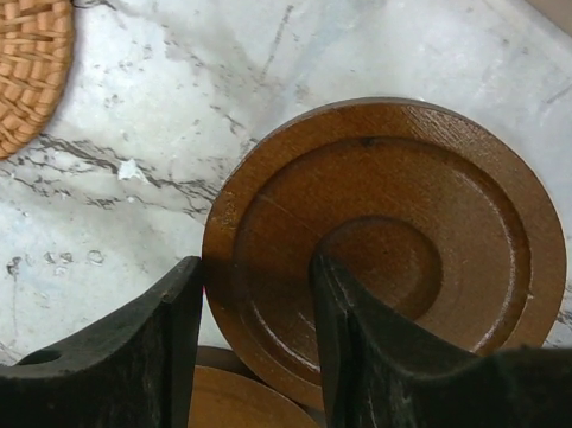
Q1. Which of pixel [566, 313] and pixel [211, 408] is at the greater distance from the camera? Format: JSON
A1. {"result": "pixel [211, 408]"}

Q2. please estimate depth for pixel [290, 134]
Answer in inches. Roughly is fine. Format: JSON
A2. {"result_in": 5}

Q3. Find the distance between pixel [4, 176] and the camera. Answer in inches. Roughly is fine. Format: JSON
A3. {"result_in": 6}

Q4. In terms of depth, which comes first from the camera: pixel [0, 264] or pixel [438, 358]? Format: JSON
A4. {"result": "pixel [438, 358]"}

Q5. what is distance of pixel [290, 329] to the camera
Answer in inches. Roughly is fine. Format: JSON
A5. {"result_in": 6}

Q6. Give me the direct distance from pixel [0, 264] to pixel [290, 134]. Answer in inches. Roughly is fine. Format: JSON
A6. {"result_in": 5}

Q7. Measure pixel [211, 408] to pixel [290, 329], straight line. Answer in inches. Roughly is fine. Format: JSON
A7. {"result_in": 2}

